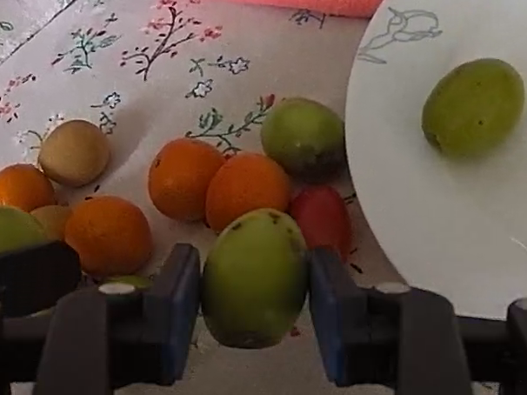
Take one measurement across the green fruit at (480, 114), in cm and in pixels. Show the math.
True size ~ 2.7 cm
Edges: (443, 77), (504, 138)
Apparent size = sqrt((504 - 443)**2 + (138 - 77)**2) = 86 px
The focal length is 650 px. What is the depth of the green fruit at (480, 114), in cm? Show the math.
Distance = focal length * true size / apparent size = 650 * 2.7 / 86 = 20.4 cm
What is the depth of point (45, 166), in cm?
26.3
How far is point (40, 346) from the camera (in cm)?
8.7
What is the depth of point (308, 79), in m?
0.27
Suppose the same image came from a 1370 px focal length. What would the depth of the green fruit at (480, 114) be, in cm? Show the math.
Distance = focal length * true size / apparent size = 1370 * 2.7 / 86 = 43.0 cm
